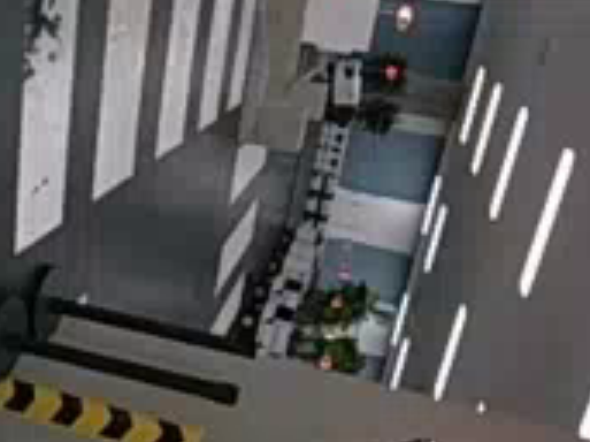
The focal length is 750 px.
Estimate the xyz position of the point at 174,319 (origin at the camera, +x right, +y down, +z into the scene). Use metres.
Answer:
(-0.932, 0.753, 5.631)

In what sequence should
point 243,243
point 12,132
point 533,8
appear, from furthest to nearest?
point 533,8, point 243,243, point 12,132

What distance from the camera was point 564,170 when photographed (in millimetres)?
6361

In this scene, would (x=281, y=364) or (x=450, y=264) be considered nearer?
(x=281, y=364)

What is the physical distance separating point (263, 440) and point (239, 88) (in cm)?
406.6

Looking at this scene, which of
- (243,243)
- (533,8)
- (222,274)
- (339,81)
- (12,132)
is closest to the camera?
(12,132)

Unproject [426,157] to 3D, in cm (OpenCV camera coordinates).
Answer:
(241.5, -119.0, 1505.8)

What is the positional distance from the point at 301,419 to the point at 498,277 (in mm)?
5250

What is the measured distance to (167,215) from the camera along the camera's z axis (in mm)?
4701

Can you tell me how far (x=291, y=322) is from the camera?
395.06 inches

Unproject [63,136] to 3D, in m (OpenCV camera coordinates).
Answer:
(-0.894, -0.329, 2.819)

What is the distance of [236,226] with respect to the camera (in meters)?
7.78

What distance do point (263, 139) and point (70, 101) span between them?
13.242 feet

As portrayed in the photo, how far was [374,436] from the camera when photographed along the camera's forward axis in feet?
9.31

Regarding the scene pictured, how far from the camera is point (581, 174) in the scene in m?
5.94

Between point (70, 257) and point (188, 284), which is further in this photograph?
point (188, 284)

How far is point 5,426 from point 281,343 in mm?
7220

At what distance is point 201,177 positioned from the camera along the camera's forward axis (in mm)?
5493

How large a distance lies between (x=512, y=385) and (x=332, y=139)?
30.713 feet

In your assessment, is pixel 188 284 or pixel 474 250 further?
pixel 474 250

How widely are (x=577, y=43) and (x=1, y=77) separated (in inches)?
233.86

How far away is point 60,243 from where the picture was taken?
9.843ft

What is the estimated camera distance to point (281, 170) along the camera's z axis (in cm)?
1083.0
